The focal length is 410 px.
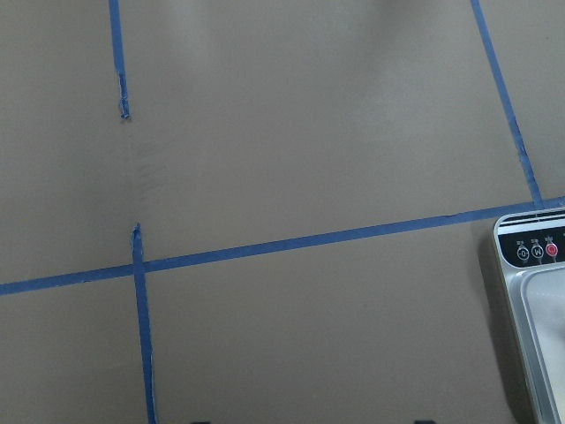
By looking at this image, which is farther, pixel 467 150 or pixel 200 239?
pixel 467 150

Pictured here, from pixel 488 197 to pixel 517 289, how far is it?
98 mm

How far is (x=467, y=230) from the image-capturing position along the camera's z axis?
0.41 meters

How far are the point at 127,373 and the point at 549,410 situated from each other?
364mm

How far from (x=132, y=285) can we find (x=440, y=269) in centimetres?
29.1

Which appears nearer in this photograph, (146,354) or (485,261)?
(146,354)

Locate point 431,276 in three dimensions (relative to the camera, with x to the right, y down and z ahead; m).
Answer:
(0.143, 0.060, 0.397)

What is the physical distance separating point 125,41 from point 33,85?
0.10 meters

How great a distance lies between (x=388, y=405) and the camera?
0.37 m

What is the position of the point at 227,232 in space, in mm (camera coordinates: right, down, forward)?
(-53, 18, 393)

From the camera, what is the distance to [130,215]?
391 mm

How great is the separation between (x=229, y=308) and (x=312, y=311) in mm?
77

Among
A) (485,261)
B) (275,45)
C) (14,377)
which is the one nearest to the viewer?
(14,377)

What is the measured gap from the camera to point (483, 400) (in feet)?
1.23

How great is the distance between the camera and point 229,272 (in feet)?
1.26

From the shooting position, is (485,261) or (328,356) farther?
(485,261)

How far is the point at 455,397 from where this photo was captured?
1.229ft

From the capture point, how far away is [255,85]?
16.83 inches

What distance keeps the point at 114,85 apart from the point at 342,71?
0.24 meters

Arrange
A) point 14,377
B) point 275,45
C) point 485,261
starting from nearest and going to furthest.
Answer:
point 14,377
point 485,261
point 275,45

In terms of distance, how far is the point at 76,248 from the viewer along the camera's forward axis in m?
0.38

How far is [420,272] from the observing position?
39.7 cm

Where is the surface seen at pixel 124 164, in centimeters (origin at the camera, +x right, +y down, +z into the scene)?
(-15.5, -4.8, 40.1)
